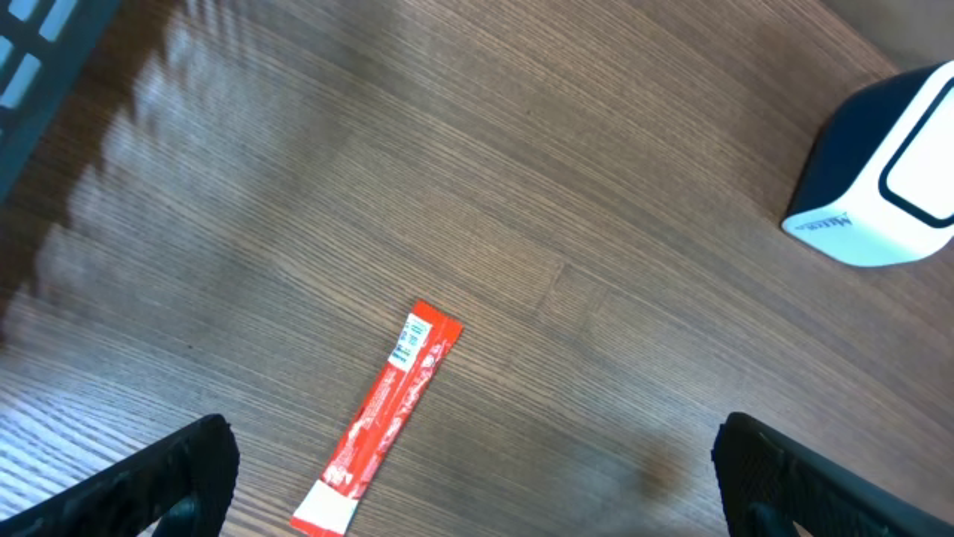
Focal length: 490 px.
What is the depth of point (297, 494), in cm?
29.7
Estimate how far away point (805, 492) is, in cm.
7.1
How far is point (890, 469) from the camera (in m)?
0.398
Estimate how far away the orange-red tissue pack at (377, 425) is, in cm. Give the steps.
True size ≈ 2.8 cm
Opposite edges: (357, 413), (395, 435)
Apparent size = √((395 - 357)² + (435 - 413)²) = 44 px
Distance from the camera = focal length · true size / apparent size = 490 · 2.8 / 44 = 31.2 cm
